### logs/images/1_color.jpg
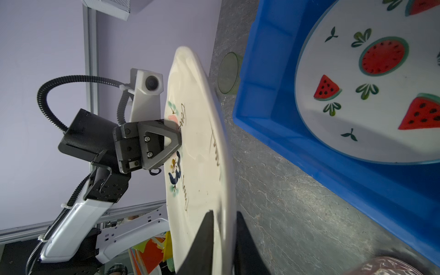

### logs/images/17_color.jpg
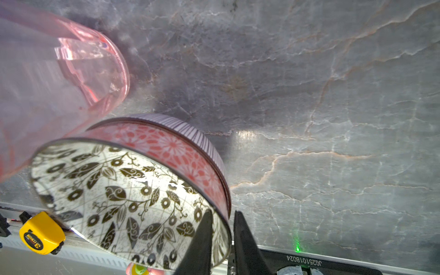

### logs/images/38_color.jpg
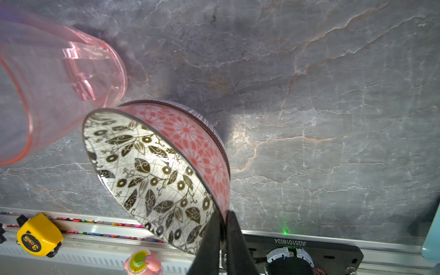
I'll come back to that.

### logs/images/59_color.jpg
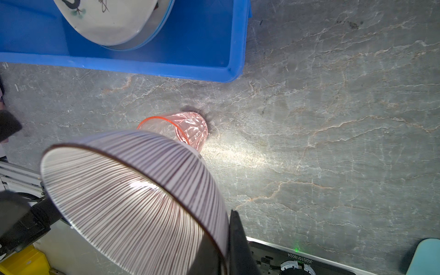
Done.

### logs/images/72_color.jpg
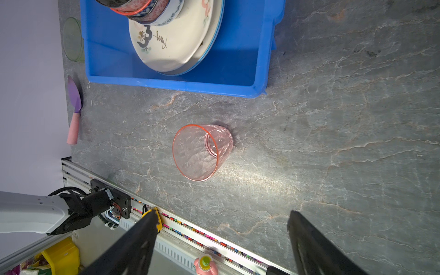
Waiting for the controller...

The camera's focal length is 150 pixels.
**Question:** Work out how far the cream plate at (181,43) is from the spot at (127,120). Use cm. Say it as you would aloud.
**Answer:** Twenty-seven centimetres.

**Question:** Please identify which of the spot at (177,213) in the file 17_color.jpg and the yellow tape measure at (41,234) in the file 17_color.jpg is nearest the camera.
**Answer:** The spot at (177,213) in the file 17_color.jpg.

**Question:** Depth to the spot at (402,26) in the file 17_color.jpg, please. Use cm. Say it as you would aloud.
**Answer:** Ten centimetres.

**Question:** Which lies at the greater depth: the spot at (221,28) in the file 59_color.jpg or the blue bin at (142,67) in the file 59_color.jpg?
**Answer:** The spot at (221,28) in the file 59_color.jpg.

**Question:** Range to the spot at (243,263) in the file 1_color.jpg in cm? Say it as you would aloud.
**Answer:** Six centimetres.

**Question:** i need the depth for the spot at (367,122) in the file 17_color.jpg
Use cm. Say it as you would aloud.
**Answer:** Twelve centimetres.

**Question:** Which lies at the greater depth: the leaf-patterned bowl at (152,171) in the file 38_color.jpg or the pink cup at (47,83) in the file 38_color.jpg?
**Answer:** The leaf-patterned bowl.

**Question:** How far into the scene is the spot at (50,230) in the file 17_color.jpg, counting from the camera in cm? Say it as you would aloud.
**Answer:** Twenty-four centimetres.

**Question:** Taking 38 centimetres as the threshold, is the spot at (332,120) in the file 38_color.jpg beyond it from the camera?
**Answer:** No.

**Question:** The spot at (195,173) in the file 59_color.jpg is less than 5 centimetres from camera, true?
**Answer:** No.

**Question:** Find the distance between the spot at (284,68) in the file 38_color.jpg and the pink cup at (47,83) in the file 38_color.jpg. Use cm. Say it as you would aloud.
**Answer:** Sixteen centimetres.

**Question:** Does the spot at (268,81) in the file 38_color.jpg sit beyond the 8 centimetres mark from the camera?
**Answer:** Yes.

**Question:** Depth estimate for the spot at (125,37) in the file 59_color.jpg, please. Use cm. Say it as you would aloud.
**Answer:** Twenty-one centimetres.

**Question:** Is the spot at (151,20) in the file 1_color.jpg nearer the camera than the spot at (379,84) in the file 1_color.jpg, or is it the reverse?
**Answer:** The spot at (379,84) in the file 1_color.jpg.

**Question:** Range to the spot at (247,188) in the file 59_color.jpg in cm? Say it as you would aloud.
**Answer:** Twenty-nine centimetres.

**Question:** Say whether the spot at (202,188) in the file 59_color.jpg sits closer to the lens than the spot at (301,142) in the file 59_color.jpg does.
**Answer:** Yes.

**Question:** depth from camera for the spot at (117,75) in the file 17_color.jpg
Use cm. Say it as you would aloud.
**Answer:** Twelve centimetres.

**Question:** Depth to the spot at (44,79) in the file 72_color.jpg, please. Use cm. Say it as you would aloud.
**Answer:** Fifty-four centimetres.

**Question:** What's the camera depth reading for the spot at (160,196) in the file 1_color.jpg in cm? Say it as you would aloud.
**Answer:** Eighty-two centimetres.

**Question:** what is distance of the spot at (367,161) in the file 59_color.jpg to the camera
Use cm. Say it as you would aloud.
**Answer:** Twenty-two centimetres.

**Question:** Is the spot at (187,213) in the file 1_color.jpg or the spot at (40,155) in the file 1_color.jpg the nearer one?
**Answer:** The spot at (187,213) in the file 1_color.jpg.

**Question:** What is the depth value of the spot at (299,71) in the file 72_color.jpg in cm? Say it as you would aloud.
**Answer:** Twenty-four centimetres.

